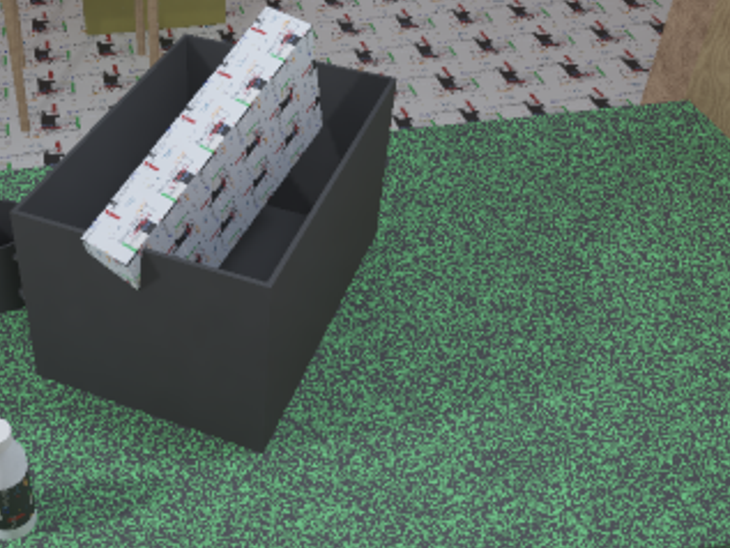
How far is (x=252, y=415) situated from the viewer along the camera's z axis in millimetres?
962

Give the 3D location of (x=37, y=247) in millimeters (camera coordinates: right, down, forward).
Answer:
(-305, -25, 911)

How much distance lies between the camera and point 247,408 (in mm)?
958

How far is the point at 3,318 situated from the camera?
3.590ft

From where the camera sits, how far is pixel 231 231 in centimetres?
103.0

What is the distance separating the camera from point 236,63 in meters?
0.953

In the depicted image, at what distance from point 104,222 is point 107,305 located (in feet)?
0.307

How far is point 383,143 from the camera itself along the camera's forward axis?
1158mm

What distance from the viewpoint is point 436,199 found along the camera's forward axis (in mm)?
1340

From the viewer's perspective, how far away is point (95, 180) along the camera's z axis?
3.406 ft

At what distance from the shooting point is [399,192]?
134.4 cm

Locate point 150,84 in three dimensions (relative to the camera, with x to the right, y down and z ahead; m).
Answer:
(-0.240, -0.214, 1.109)

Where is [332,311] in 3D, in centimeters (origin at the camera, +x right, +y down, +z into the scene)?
(-3.8, 4.3, 114.0)
